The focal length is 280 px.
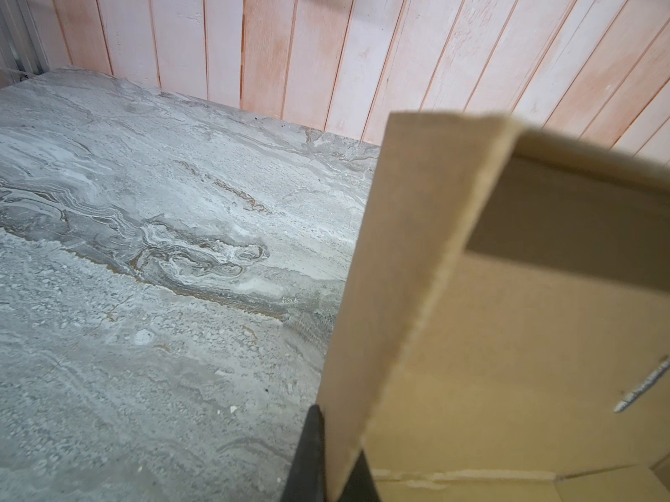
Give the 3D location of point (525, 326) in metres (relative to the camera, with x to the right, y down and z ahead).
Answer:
(0.084, 0.032, 0.126)

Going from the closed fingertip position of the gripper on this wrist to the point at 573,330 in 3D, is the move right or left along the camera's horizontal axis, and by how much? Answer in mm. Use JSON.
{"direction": "right", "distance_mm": 111}

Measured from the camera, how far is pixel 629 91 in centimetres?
44.2

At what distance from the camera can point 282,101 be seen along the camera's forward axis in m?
0.44

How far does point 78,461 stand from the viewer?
12.4cm

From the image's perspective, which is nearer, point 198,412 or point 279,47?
point 198,412

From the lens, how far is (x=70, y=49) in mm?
388

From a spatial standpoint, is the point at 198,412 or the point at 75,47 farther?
the point at 75,47

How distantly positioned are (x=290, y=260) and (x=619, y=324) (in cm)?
20.5

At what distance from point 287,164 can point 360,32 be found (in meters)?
0.20

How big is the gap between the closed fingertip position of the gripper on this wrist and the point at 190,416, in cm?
9.7

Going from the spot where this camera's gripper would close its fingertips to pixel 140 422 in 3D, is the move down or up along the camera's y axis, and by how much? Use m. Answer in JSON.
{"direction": "down", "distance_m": 0.030}

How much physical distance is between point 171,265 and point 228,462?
134mm

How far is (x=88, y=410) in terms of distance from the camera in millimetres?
137

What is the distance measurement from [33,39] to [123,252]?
40.0cm

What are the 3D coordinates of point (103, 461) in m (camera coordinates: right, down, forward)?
(-0.108, 0.092, 0.126)

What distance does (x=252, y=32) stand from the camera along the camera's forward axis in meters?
0.39

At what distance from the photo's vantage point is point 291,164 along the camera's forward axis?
1.176 feet

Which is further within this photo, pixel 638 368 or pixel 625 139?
pixel 625 139

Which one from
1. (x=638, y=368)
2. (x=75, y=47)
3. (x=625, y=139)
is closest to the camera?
(x=638, y=368)

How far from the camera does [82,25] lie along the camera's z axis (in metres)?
0.37

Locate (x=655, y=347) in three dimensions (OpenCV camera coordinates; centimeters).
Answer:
(15.8, 4.5, 14.2)

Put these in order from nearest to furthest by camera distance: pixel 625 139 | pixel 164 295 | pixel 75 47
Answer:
1. pixel 164 295
2. pixel 75 47
3. pixel 625 139

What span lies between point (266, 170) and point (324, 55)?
19.6cm

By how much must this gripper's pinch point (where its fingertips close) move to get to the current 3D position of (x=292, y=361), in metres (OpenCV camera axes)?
(-0.026, 0.016, 0.089)

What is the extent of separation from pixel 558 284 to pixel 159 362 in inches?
8.10

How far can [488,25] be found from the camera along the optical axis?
0.39m
